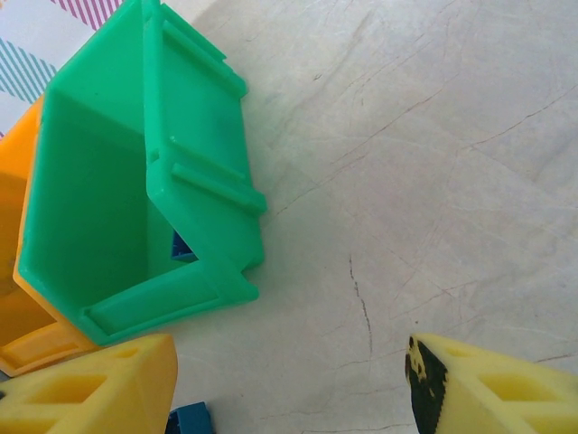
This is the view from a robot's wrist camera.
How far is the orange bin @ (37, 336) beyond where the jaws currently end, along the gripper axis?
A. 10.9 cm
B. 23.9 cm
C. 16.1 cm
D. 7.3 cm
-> A
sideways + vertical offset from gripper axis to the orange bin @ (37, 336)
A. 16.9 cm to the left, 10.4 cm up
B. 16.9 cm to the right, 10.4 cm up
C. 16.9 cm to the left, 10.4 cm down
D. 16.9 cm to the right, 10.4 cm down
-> C
